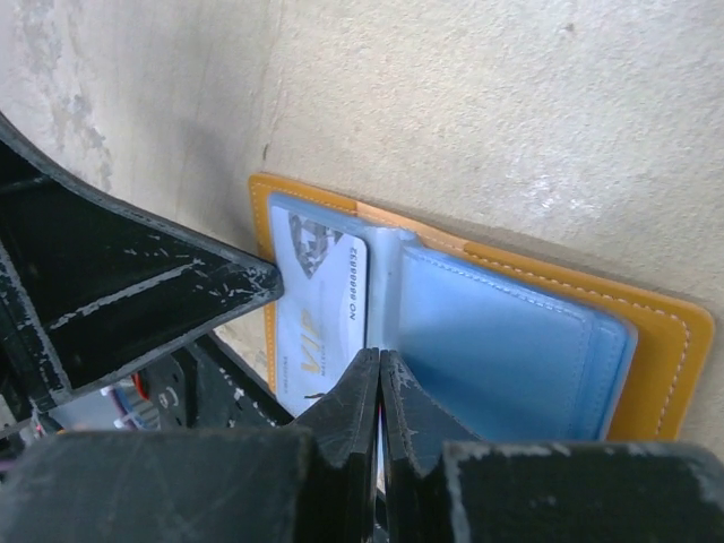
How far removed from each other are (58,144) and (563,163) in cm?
34.7

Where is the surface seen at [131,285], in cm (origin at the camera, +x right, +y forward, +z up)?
(-7.3, 16.0, -0.5)

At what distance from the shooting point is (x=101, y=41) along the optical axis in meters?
0.248

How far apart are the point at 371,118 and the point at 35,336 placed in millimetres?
113

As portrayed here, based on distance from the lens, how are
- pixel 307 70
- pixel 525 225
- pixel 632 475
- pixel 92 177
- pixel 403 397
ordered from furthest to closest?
pixel 92 177, pixel 307 70, pixel 525 225, pixel 403 397, pixel 632 475

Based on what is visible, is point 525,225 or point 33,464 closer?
point 33,464

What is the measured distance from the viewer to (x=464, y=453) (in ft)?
0.106

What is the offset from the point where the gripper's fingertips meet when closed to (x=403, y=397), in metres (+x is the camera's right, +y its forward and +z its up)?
(0.003, -0.048, 0.003)

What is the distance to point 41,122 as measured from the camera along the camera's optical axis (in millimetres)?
350

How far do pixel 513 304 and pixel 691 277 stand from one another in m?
0.038

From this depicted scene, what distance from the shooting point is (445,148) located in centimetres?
13.1

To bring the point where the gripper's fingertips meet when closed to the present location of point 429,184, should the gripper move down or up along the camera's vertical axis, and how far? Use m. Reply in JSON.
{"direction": "up", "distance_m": 0.053}

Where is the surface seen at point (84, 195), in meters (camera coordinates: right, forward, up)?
(-0.081, 0.147, 0.022)

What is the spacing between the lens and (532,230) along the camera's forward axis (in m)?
0.121

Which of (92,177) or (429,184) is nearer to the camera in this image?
(429,184)

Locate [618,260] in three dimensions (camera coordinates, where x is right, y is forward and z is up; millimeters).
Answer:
(58, 109, 2)

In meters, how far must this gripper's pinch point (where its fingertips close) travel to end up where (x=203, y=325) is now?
0.068

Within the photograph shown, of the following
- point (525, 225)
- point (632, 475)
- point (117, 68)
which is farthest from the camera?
point (117, 68)

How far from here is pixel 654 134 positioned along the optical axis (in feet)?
0.314

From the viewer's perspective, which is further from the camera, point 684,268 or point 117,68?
point 117,68

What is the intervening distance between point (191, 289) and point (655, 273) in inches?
5.58

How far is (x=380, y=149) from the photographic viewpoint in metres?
0.147

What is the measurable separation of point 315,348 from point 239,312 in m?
0.031

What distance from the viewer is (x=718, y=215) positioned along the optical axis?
92mm

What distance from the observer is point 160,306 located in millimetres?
168

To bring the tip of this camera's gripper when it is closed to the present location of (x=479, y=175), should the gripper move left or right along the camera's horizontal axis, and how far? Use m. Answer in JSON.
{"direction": "right", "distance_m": 0.025}

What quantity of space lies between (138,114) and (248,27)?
0.345 feet
